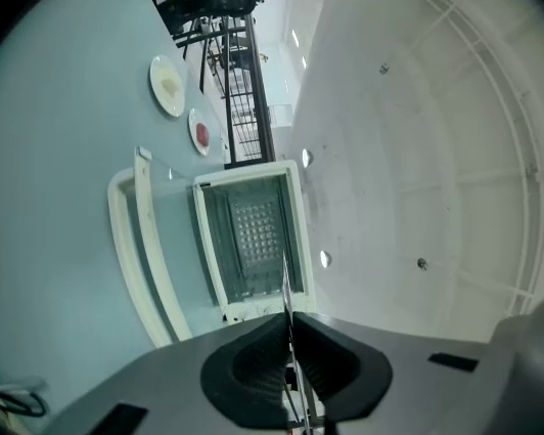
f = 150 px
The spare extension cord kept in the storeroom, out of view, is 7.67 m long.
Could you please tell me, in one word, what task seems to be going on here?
Loading
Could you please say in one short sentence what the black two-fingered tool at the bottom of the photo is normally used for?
It is normally used for gripping and picking up objects.
how far between the point at (269, 151) and the spot at (257, 228)
48.4 cm.
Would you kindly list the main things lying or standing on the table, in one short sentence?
There are two white plates with small items on them, an open white-framed box with clear sides, and a dark cable.
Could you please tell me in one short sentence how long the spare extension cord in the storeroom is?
The spare extension cord is 7.67 m long.
